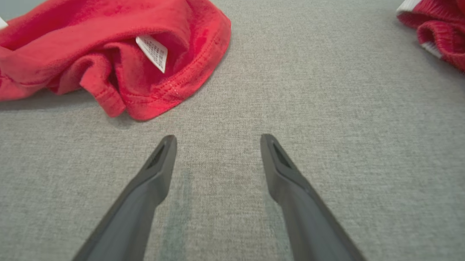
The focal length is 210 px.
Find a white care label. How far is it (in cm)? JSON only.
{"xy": [152, 48], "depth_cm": 14.5}
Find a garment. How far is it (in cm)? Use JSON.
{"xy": [65, 48], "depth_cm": 13.6}
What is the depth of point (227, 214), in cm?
11.1
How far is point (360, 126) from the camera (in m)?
0.135
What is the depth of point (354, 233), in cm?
10.1
